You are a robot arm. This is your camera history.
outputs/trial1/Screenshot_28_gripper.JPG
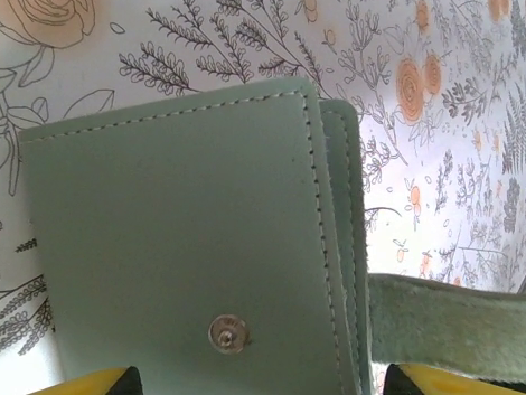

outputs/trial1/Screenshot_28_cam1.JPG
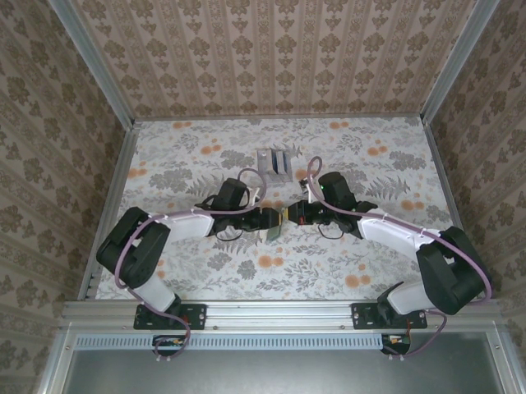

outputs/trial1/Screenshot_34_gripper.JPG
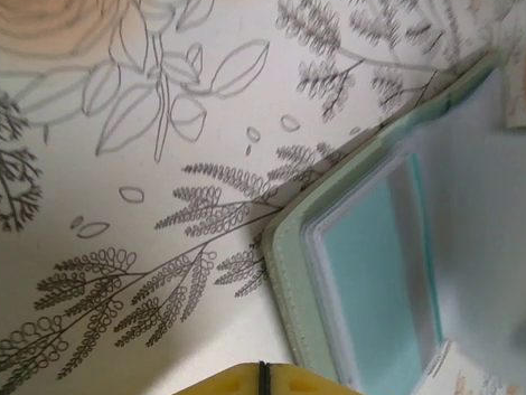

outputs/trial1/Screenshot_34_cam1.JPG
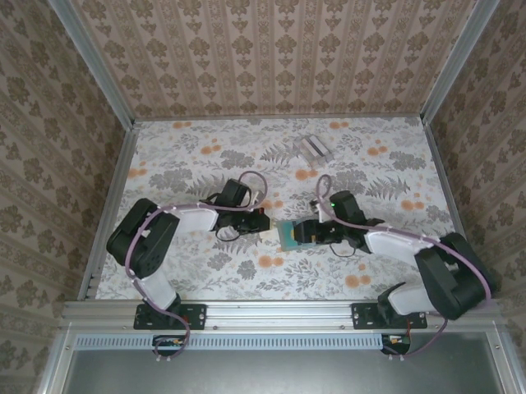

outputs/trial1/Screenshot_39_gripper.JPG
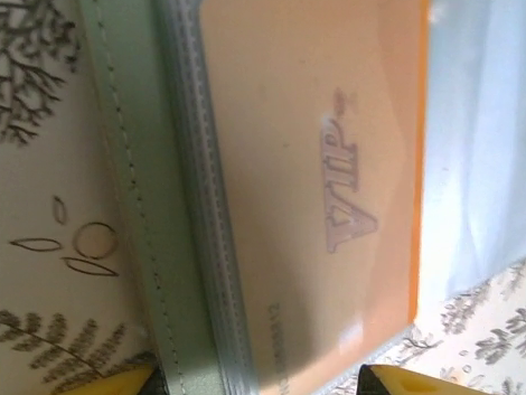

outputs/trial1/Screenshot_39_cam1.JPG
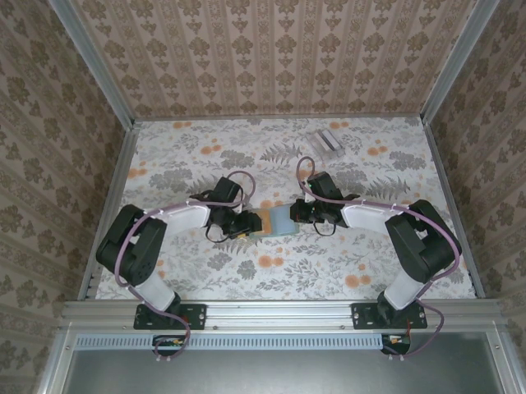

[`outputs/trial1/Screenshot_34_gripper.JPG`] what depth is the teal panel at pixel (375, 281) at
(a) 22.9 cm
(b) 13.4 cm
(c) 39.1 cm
(b) 13.4 cm
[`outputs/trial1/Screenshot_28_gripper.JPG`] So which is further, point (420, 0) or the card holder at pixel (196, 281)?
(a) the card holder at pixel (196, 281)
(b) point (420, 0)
(b) point (420, 0)
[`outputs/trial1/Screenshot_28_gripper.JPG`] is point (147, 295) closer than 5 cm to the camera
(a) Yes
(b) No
(b) No
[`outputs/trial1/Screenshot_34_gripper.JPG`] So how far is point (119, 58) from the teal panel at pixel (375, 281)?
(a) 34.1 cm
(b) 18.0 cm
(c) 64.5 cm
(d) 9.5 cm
(d) 9.5 cm
